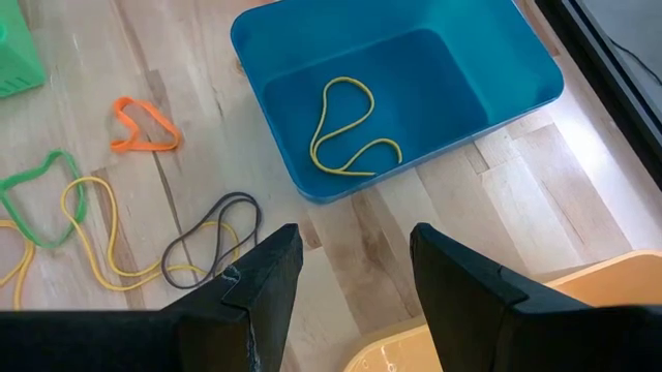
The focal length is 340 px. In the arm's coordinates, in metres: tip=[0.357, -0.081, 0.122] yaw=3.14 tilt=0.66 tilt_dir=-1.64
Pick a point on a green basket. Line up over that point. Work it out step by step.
Green basket: at (22, 68)
Spot straight below the gripper: (334, 265)
Gap right in the image ≈ -0.213 m
Gap up in the image ≈ 0.125 m
Image right, in the arm's axes = (cos(yaw), sin(yaw)) = (cos(3.14), sin(3.14)) = (-1.000, 0.002)
Image up, in the arm's axes = (-sin(yaw), cos(yaw)) = (-0.002, -1.000)
Move = gap right × image right + gap up × image up = -0.213 × (-1.000, 0.002) + 0.125 × (-0.002, -1.000) = (0.213, -0.125) m
Target = tip + move = (0.357, -0.081) + (0.213, -0.125) = (0.570, -0.206) m
Length of the move = √(0.213² + (-0.125)²) = 0.247 m
Already lined up (within 0.02 m)? 0.247 ≥ 0.02, so no
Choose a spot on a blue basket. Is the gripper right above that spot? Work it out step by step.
Blue basket: at (451, 61)
Spot straight below the gripper: (334, 265)
Gap right in the image ≈ 0.100 m
Gap up in the image ≈ 0.167 m
Image right, in the arm's axes = (cos(yaw), sin(yaw)) = (cos(3.14), sin(3.14)) = (-1.000, 0.002)
Image up, in the arm's axes = (-sin(yaw), cos(yaw)) = (-0.002, -1.000)
Move = gap right × image right + gap up × image up = 0.100 × (-1.000, 0.002) + 0.167 × (-0.002, -1.000) = (-0.100, -0.167) m
Target = tip + move = (0.357, -0.081) + (-0.100, -0.167) = (0.257, -0.248) m
Length of the move = √((-0.100)² + (-0.167)²) = 0.195 m
Lined up (within 0.02 m)? 0.195 ≥ 0.02, so no
